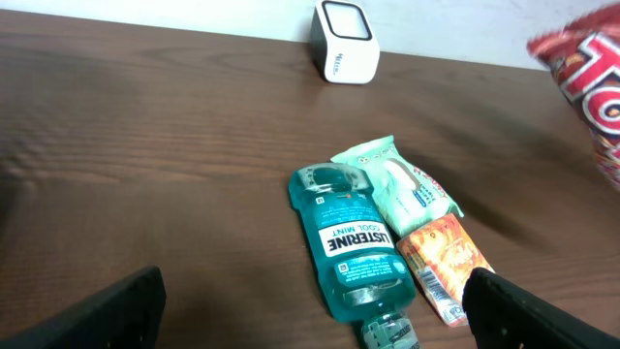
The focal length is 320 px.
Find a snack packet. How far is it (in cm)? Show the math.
Pixel: (442, 255)
Opposite edges: (423, 289), (478, 250)
Span in pixels = √((478 − 423)² + (289 − 250)²) = 67 px
True span ≈ 5.3 cm
Depth = focal length × true span ÷ span in pixels = 320 × 5.3 ÷ 67 = 25.3 cm
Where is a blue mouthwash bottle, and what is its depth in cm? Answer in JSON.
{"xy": [364, 276], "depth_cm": 21.2}
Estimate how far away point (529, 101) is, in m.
0.617
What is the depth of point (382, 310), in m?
0.213
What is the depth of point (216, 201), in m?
0.279
